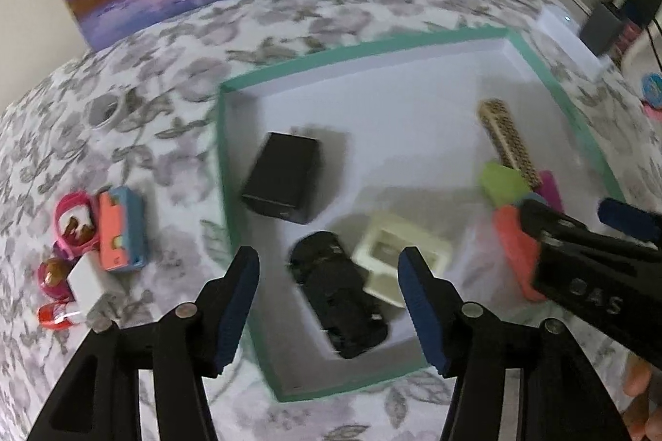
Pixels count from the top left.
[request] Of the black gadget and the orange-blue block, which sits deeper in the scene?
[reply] The orange-blue block
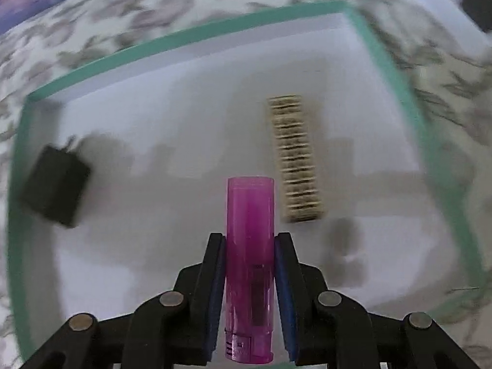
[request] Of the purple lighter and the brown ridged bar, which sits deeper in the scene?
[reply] The brown ridged bar
